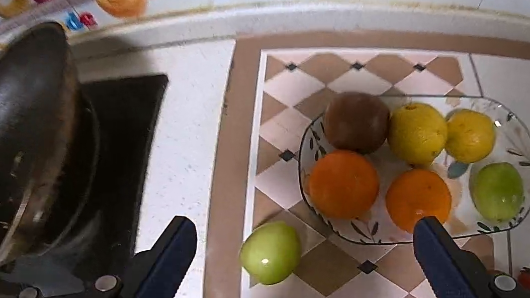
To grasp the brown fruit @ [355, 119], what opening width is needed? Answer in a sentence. The estimated width of the brown fruit @ [355, 119] is 6.0 centimetres.
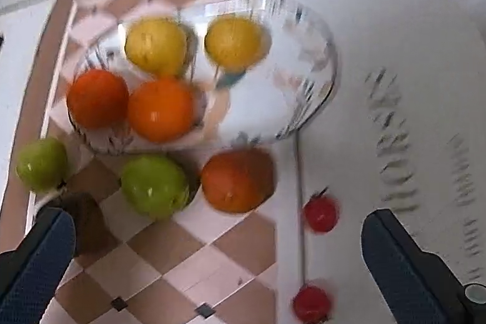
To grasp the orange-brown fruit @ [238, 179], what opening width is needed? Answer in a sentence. The estimated width of the orange-brown fruit @ [238, 179] is 5.0 centimetres.
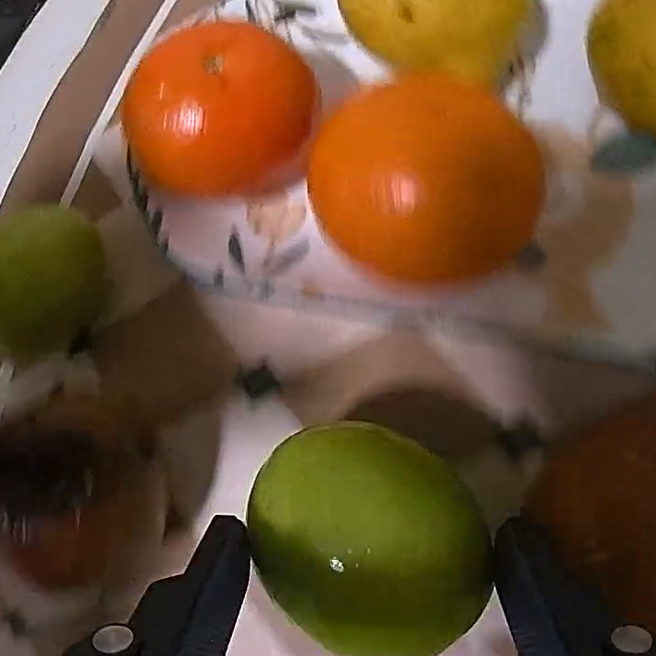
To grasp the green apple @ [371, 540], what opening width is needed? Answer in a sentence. The estimated width of the green apple @ [371, 540] is 5.4 centimetres.
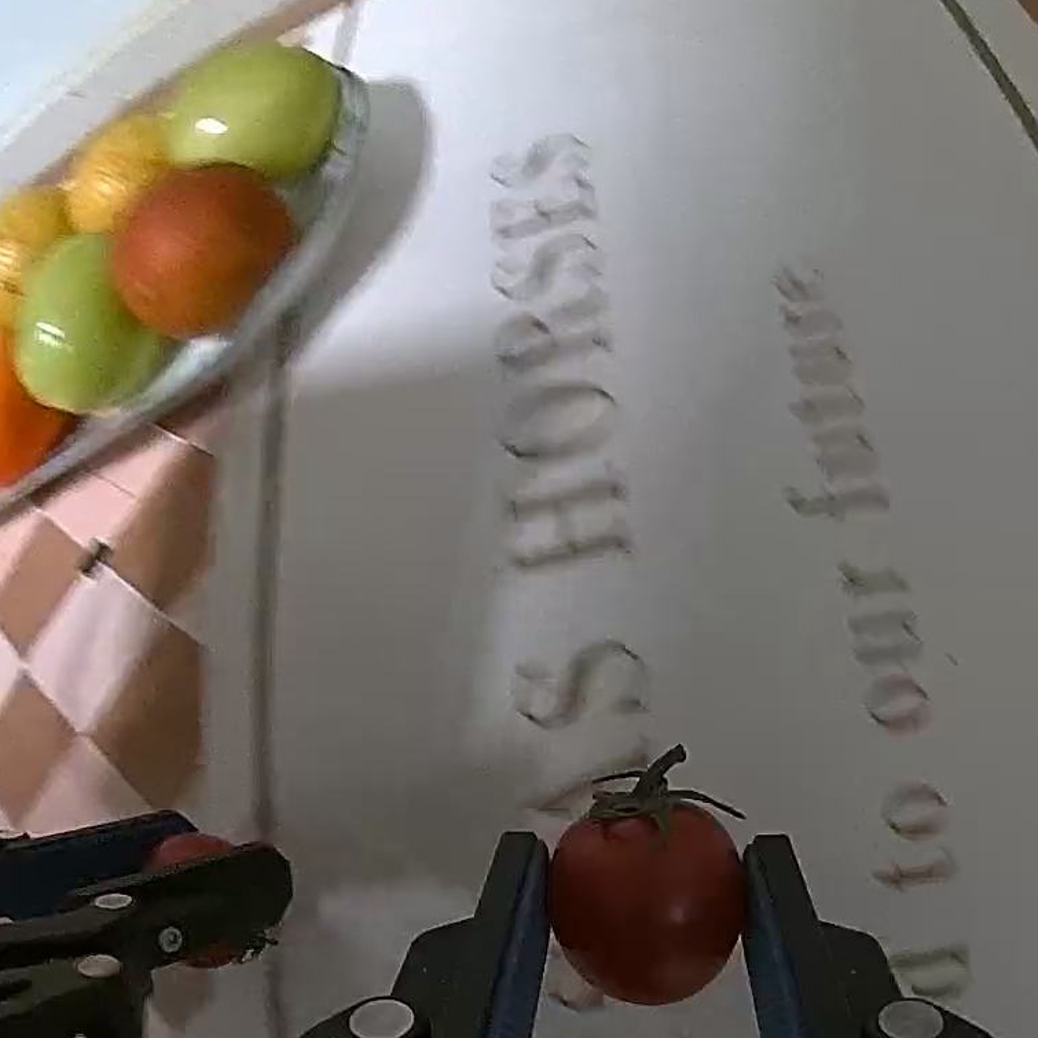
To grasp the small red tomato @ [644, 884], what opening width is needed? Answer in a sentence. The estimated width of the small red tomato @ [644, 884] is 2.8 centimetres.
